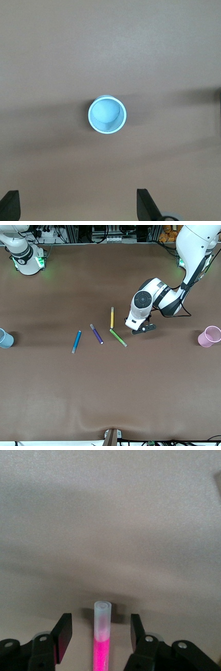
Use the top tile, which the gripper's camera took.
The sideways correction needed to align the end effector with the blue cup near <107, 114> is 5.9 cm to the right.
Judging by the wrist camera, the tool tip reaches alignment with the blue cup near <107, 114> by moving up.
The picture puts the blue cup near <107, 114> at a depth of 56.5 cm.
